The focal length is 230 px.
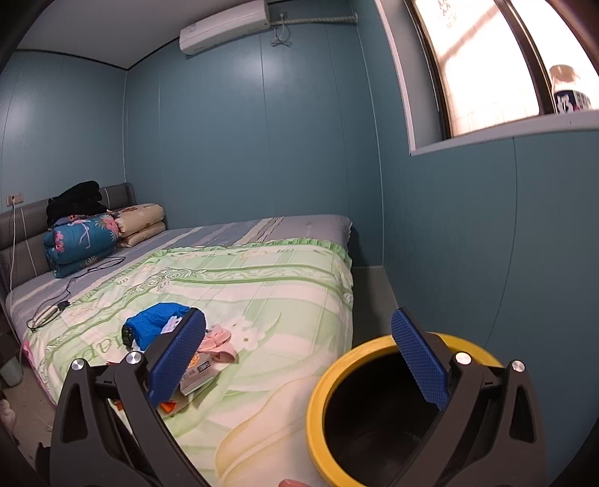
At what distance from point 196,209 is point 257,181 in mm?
696

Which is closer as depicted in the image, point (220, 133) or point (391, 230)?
point (391, 230)

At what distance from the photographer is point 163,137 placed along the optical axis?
1.89 metres

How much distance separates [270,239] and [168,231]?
135.5 cm

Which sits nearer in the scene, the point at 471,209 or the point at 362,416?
the point at 362,416

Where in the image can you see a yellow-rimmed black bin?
(318,397)

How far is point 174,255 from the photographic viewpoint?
1018 mm

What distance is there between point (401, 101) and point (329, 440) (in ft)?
3.92

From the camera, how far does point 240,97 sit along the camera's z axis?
166.7 centimetres

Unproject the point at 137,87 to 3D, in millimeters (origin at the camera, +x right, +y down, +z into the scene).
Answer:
(-1942, -1869, 1755)

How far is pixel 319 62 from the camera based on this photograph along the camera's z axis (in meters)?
1.47

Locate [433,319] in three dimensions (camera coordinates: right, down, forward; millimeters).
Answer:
(480, 271, 692)

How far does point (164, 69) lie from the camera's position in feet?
5.42

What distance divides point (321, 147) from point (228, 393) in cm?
174.4

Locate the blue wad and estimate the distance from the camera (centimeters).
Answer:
(157, 324), 31.4 centimeters

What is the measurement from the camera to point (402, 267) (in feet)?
3.94

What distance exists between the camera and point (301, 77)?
1.54 metres

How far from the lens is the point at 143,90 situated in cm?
176.0

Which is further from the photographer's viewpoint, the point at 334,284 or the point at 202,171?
the point at 202,171
